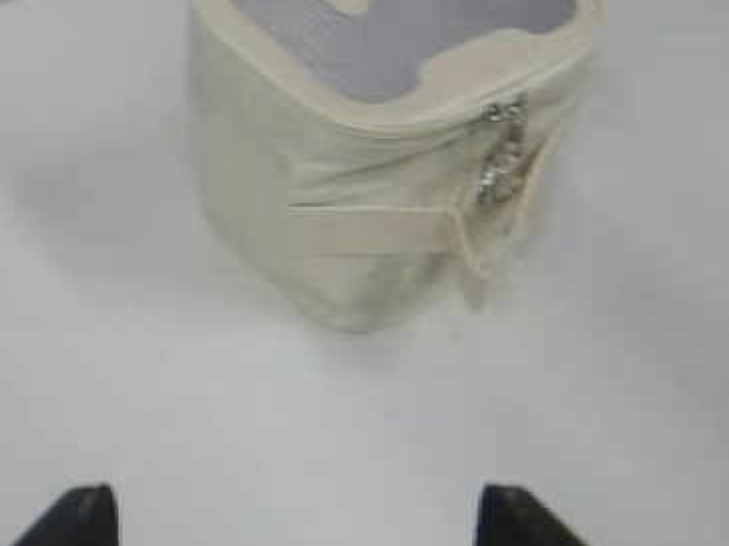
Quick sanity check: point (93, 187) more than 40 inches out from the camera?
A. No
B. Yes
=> A.
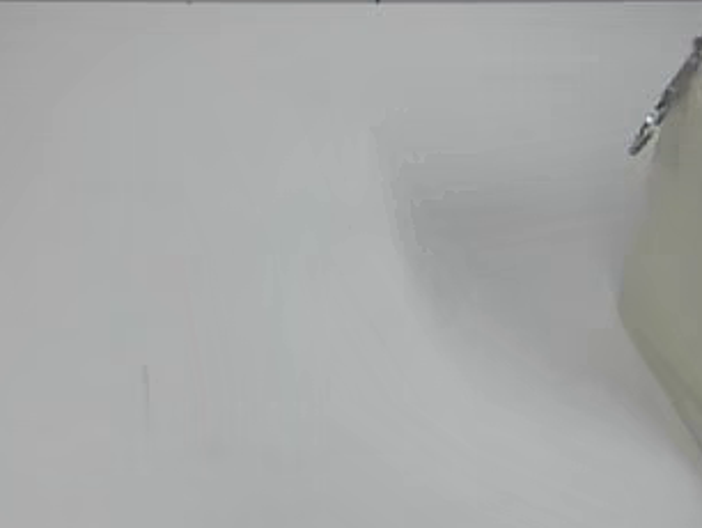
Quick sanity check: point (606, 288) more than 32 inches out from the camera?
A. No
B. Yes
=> A.
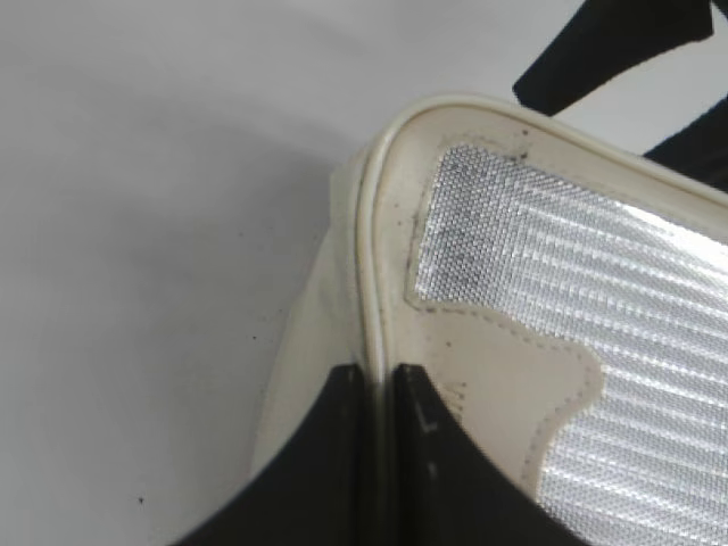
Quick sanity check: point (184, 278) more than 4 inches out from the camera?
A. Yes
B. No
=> A.
